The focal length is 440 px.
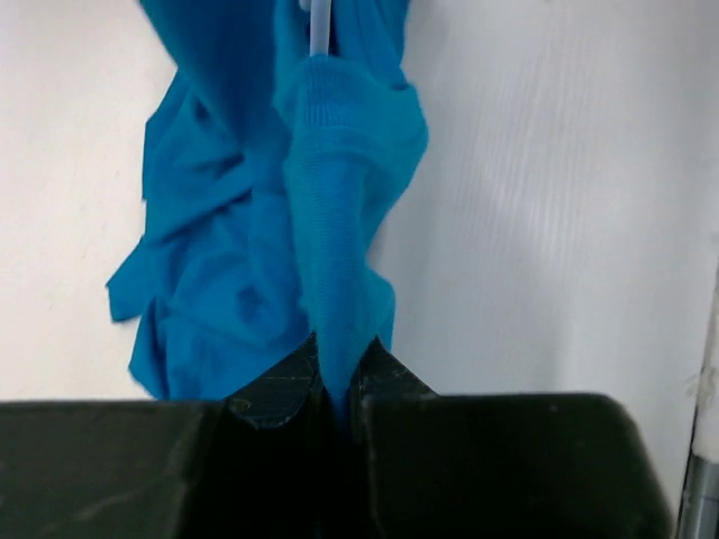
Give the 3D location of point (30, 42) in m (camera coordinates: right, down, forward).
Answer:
(-0.338, -0.238, 0.444)

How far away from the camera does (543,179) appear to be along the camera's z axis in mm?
279

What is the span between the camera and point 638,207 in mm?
262

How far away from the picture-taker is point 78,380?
40.1 centimetres

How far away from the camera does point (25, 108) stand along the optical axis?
44.1 centimetres

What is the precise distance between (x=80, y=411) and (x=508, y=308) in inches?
10.84

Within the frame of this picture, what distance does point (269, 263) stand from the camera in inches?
11.63

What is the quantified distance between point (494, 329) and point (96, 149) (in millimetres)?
387

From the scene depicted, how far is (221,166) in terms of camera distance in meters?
0.321

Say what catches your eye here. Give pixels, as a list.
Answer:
- t-shirt (337,168)

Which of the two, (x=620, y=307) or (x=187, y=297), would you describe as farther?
(x=187, y=297)

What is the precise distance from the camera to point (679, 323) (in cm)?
25.2

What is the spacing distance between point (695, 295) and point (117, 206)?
44.4 cm

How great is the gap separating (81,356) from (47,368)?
0.046m

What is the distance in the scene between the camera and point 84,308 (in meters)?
0.402

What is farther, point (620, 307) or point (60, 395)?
point (60, 395)

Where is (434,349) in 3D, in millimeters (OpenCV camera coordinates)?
(48, 50, 297)
